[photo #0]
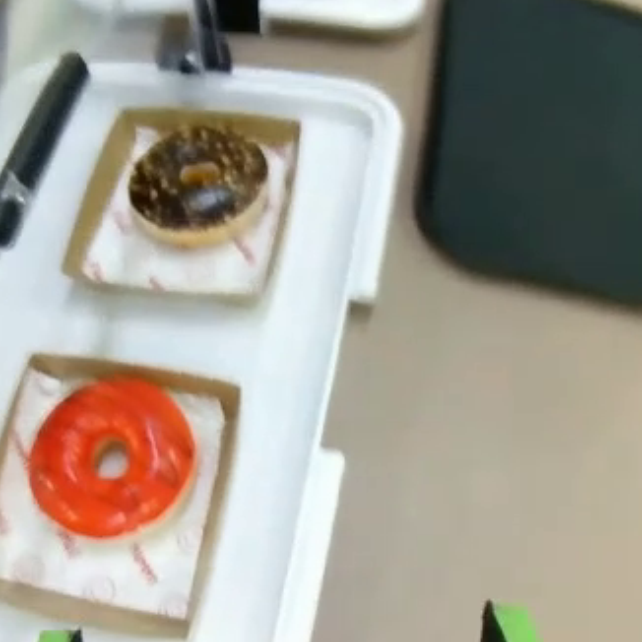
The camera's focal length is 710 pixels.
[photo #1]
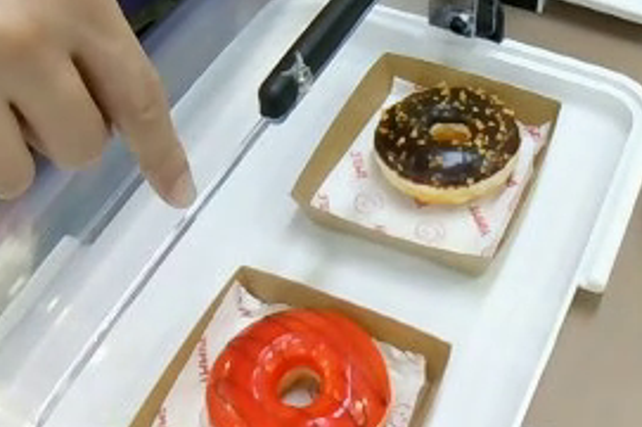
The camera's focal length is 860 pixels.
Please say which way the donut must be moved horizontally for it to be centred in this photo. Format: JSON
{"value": "left"}

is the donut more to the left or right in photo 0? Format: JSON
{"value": "left"}

